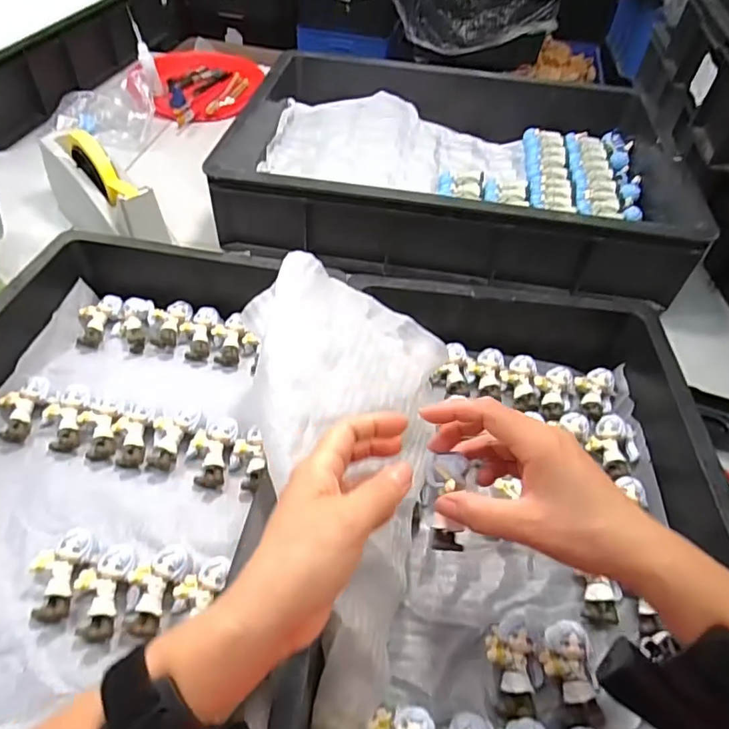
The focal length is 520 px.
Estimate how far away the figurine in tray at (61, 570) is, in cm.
39.4
